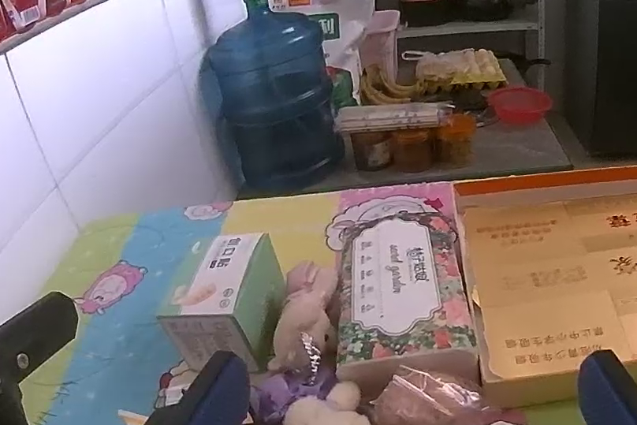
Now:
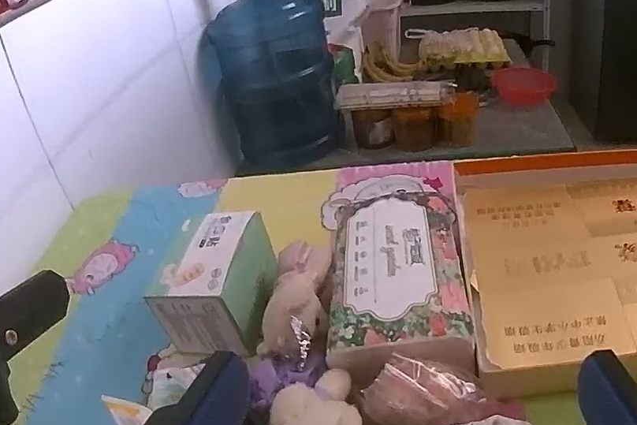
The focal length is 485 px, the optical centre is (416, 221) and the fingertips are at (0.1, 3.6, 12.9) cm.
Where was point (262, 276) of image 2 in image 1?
[270, 295]
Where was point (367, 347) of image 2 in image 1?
[375, 360]
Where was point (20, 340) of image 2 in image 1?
[31, 362]
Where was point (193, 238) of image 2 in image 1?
[204, 259]
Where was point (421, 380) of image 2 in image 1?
[428, 390]
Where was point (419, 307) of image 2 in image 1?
[424, 322]
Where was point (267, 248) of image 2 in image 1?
[275, 269]
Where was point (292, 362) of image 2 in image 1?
[303, 376]
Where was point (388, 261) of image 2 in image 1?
[393, 279]
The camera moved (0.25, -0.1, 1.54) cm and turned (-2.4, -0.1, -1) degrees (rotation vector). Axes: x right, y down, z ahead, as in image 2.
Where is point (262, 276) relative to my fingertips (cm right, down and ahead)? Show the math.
Match in image 1: (270, 295)
Lens distortion: small
With the camera's turn undone = (270, 295) rotated by (2.4, 0.1, 1) degrees = (271, 272)
Parallax in x = 271 - 262 = 9 px, too small to triangulate
Depth by eye ≈ 34.9 cm
Right of the camera ≈ -11.6 cm
Down from the camera ≈ 4.1 cm
From the fingertips = (right, down, depth) - fingertips = (-11.6, 4.1, 34.9) - (0.1, 3.6, 12.9) = (-11.7, 0.5, 22.0) cm
Would the fingertips close on that exact spot? no
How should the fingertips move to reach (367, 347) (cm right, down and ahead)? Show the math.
Match in image 1: (375, 360)
Lens distortion: small
With the camera's turn undone = (375, 360) rotated by (2.4, 0.1, 1) degrees = (374, 338)
Parallax in y = 338 - 347 = -9 px, too small to triangulate
Depth by eye ≈ 26.5 cm
Right of the camera ≈ -2.8 cm
Down from the camera ≈ 7.1 cm
From the fingertips = (right, down, depth) - fingertips = (-2.8, 7.1, 26.5) - (0.1, 3.6, 12.9) = (-2.9, 3.5, 13.6) cm
Would the fingertips close on that exact spot? no
